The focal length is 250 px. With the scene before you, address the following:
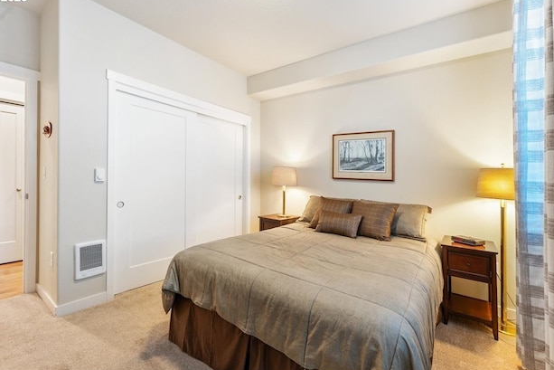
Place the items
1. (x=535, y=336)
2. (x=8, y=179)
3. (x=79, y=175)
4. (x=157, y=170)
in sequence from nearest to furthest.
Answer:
1. (x=535, y=336)
2. (x=79, y=175)
3. (x=157, y=170)
4. (x=8, y=179)

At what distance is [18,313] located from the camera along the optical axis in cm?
219

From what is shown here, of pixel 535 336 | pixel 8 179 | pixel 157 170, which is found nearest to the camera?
pixel 535 336

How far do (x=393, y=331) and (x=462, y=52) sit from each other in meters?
2.70

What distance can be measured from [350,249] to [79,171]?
2468mm

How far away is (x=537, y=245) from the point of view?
64.9 inches

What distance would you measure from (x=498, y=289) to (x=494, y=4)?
100 inches

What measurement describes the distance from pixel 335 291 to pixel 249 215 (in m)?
2.94

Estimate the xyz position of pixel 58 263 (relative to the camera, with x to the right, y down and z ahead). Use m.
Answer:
(-1.88, 0.68, 2.16)

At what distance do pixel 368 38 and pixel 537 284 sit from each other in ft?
8.58

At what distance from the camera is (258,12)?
94.4 inches

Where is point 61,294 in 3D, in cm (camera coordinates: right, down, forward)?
(-187, 95, 217)

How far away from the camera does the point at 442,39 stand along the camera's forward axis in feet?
7.89

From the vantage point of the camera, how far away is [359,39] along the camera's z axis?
2.81 m

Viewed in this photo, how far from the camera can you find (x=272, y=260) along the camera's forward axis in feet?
5.57

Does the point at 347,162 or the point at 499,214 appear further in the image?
the point at 347,162

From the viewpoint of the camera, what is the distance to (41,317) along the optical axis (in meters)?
2.14

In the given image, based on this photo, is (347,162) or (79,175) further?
(347,162)

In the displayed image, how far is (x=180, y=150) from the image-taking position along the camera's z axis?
3.16 meters

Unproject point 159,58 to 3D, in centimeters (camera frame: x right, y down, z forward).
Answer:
(-135, -145, 285)

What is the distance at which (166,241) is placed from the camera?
3.06 meters

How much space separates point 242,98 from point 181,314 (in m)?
3.10

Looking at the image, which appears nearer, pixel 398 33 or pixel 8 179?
pixel 398 33
